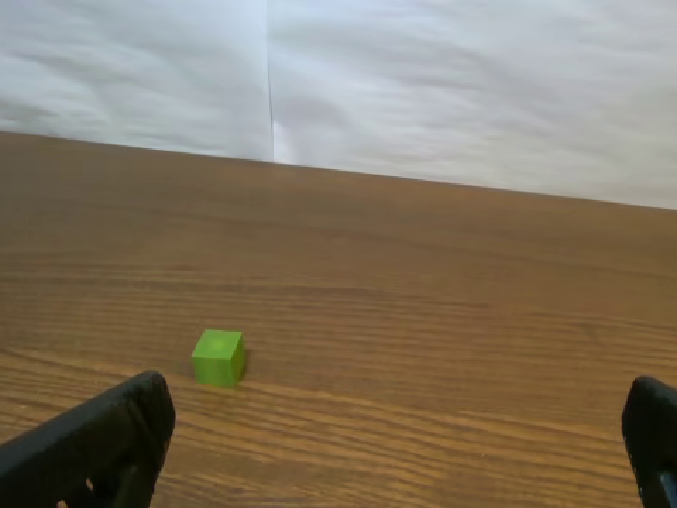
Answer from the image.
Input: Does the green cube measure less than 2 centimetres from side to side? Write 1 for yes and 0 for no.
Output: 0
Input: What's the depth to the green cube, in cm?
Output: about 30.6 centimetres
